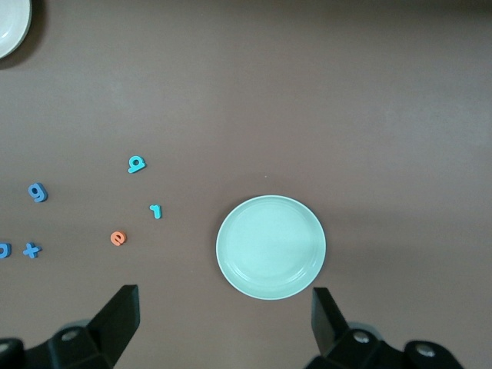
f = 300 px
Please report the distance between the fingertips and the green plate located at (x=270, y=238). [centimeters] about 39.7 cm
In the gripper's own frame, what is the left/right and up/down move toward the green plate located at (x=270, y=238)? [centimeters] 5.7 cm to the right, 8.4 cm down
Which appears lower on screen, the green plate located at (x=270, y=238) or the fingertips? the fingertips
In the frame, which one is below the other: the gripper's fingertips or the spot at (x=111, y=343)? the spot at (x=111, y=343)
